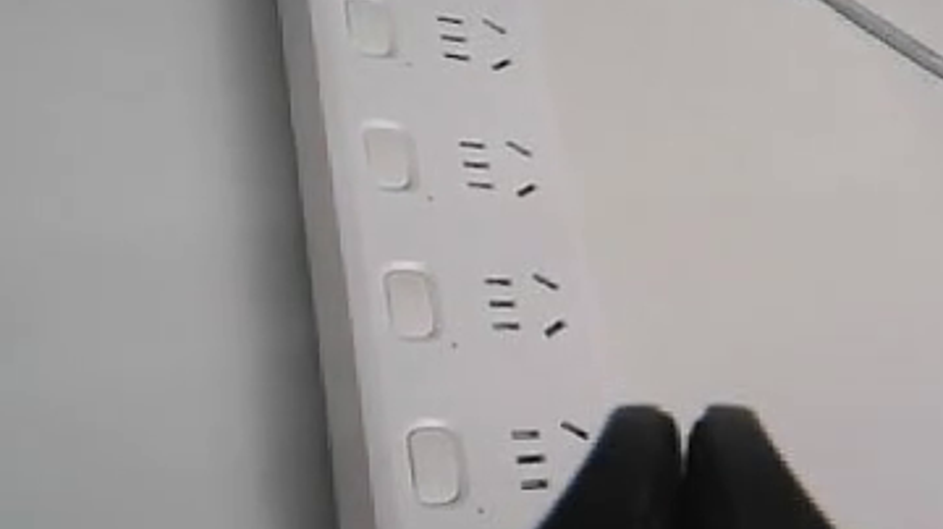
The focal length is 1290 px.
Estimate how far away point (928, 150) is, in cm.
51.7
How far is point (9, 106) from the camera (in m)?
0.321
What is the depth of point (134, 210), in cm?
32.5
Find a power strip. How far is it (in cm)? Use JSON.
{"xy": [467, 404], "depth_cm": 31.6}
